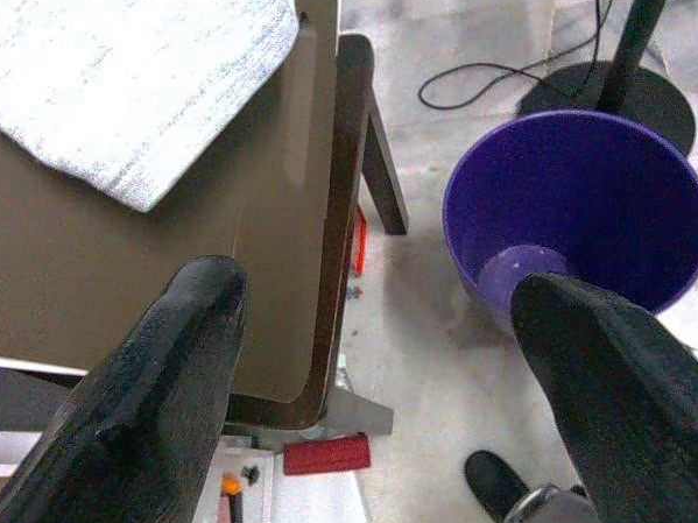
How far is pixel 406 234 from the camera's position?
0.88 meters

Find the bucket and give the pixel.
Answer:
[579, 207]

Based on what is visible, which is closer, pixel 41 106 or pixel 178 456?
pixel 178 456

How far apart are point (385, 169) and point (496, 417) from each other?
16.56 inches

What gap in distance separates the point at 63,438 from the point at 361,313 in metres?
0.80

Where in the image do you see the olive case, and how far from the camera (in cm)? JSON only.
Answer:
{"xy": [79, 267], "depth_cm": 15.9}

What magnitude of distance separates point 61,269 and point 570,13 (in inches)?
43.47

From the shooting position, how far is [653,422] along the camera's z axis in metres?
0.06

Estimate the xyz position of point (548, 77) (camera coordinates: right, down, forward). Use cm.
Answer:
(38.4, -35.6, 90.8)

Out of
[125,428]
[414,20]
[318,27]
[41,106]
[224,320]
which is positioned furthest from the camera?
[414,20]

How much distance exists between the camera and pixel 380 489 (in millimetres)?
742

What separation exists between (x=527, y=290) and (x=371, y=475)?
72.9cm

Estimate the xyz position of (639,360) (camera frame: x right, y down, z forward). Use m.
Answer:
(0.040, 0.014, 0.066)

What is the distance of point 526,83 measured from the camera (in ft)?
3.06

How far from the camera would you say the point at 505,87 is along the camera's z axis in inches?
36.98

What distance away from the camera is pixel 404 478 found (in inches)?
29.16

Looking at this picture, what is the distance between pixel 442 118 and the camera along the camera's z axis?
3.114ft

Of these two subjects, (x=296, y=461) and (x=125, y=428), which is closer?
(x=125, y=428)

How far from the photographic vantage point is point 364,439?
2.440ft
